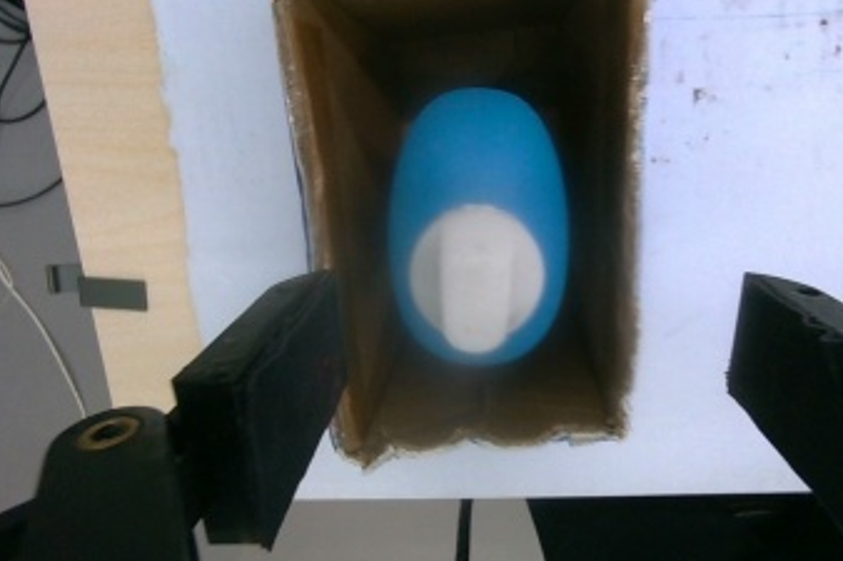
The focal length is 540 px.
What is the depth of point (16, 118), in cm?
102.1
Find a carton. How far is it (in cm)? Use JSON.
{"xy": [397, 36], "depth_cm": 27.7}
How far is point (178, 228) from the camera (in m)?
0.336
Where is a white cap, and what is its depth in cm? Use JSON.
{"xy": [477, 275], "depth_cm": 14.2}
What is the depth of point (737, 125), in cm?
31.4
